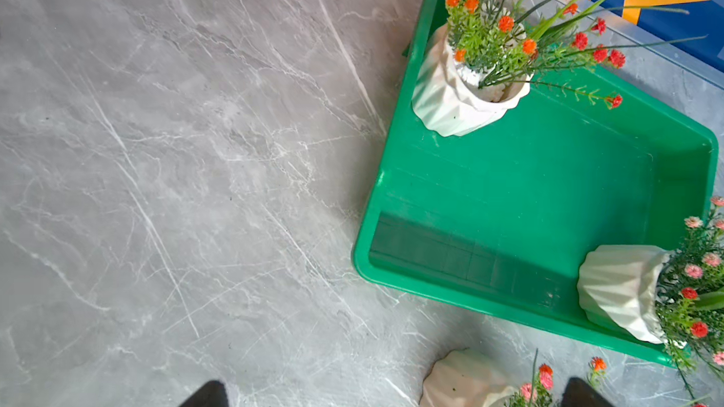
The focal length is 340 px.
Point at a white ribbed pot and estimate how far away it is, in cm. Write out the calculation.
Pixel: (453, 113)
Edges: (421, 66), (497, 119)
Size in pixels = sqrt((497 - 421)^2 + (119 - 66)^2) = 93 px
Physical size: about 7.7 cm
Depth = focal length * physical size / size in pixels = 340 * 7.7 / 93 = 28.2 cm
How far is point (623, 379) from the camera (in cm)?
41.0
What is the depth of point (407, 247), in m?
0.33
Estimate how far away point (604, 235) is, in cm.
41.1
